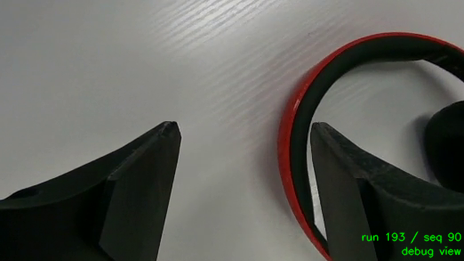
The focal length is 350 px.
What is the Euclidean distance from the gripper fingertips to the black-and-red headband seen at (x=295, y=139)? ~0.077 m.
